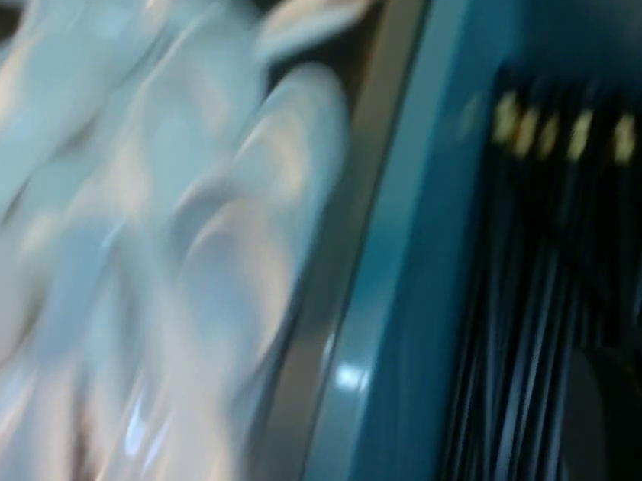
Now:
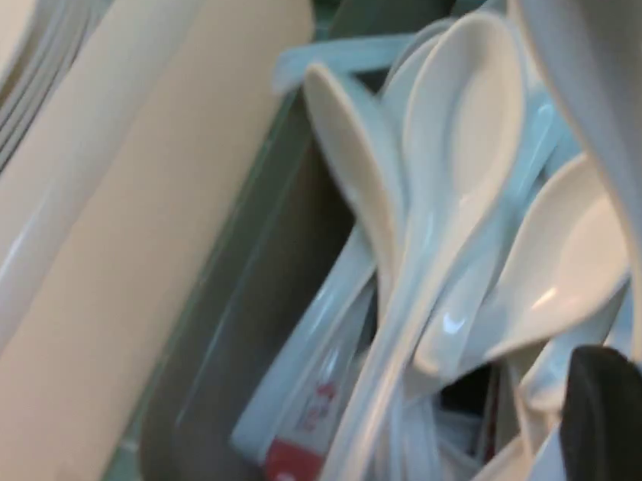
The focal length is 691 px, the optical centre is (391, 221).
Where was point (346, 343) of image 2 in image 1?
out of view
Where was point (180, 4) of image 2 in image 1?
out of view
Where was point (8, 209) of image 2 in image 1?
out of view
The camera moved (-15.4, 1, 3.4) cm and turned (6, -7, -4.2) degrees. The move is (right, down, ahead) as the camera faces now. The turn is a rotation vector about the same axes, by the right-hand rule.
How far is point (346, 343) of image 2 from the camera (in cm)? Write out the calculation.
In image 1: out of view, so can't triangulate
Depth ≈ 24.6 cm
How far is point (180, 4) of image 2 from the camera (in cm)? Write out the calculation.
In image 1: out of view, so can't triangulate
Depth ≈ 23.7 cm
